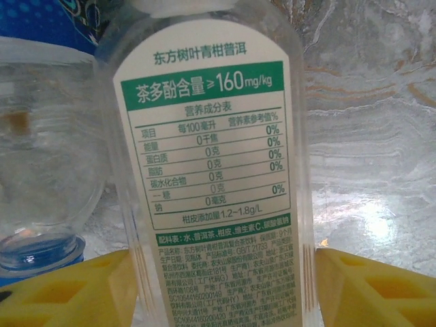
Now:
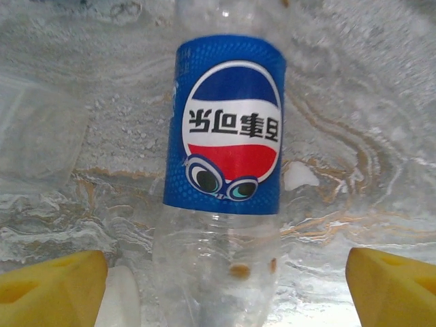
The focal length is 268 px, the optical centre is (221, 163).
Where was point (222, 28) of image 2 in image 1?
out of view
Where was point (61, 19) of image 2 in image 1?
out of view
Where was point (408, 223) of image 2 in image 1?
[338, 80]
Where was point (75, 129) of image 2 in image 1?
out of view
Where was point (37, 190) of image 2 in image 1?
out of view
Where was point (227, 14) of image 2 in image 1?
out of view
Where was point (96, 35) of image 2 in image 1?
out of view
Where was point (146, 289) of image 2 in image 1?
[13, 183]
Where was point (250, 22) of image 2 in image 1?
out of view
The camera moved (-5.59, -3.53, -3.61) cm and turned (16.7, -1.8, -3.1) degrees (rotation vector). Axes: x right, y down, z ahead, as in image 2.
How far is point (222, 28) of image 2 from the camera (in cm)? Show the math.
Same point in image 1: out of view, so can't triangulate
Depth ≈ 17.7 cm
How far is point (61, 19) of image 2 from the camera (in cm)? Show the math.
Same point in image 1: out of view, so can't triangulate
Depth ≈ 18.1 cm
